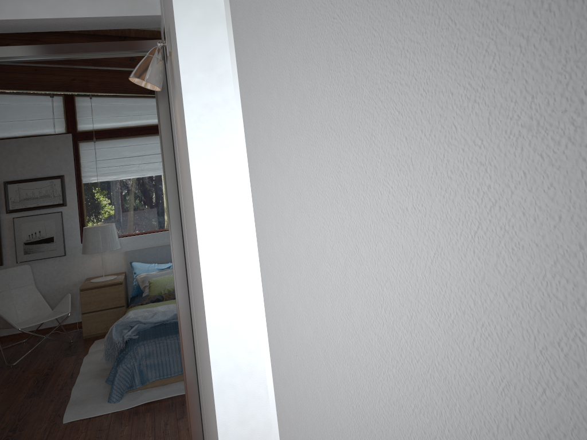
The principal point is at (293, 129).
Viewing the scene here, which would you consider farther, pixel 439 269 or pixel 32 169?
pixel 32 169

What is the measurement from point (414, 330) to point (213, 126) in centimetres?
131

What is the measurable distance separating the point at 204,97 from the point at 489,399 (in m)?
1.38

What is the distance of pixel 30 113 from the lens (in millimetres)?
5873

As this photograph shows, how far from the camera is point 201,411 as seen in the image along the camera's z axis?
213cm

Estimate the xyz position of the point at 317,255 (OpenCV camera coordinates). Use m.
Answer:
(0.02, 0.09, 0.37)

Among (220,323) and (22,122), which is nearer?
(220,323)

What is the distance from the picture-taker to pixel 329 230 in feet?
1.12

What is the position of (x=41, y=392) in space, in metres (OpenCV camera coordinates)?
(-1.91, 2.00, 3.79)

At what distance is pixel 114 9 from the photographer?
218 cm

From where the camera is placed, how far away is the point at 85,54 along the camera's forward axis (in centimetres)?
219

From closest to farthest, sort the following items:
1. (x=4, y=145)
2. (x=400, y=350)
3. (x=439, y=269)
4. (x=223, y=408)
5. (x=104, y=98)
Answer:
1. (x=439, y=269)
2. (x=400, y=350)
3. (x=223, y=408)
4. (x=4, y=145)
5. (x=104, y=98)

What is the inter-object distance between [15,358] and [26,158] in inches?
83.6

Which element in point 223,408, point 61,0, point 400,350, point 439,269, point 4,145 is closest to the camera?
point 439,269

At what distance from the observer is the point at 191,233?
1.67 meters

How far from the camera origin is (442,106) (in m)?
0.20

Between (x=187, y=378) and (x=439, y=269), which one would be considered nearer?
(x=439, y=269)

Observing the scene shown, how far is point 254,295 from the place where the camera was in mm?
1485

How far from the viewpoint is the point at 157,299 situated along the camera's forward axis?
4.82 metres

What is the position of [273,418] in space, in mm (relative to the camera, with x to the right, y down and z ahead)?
(-79, 1151, 1989)

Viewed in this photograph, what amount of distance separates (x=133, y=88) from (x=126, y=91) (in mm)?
96

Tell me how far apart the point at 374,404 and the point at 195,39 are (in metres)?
1.35

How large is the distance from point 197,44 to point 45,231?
16.4 feet
